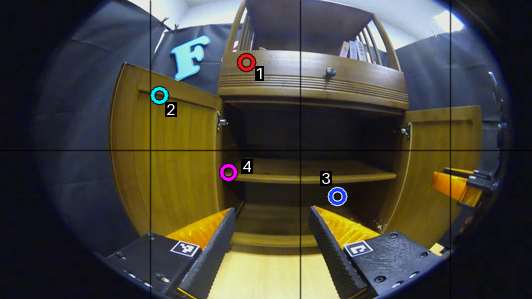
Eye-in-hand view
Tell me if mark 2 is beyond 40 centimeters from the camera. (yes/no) No.
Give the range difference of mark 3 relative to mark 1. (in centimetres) Approximately 41.0 centimeters.
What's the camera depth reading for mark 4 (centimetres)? Approximately 41.3 centimeters.
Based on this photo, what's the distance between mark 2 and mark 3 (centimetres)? Approximately 86.1 centimeters.
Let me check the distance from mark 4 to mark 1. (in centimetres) Approximately 32.6 centimeters.
